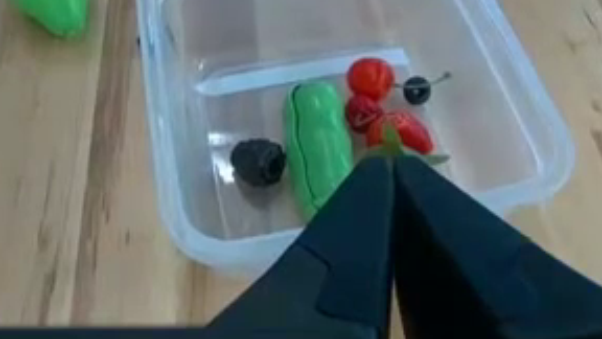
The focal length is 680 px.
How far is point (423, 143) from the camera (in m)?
0.33
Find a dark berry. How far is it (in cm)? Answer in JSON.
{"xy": [258, 153], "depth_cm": 32.7}
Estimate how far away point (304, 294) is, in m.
0.06
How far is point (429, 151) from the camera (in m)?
0.34
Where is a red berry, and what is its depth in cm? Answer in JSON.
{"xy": [368, 74], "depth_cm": 35.9}
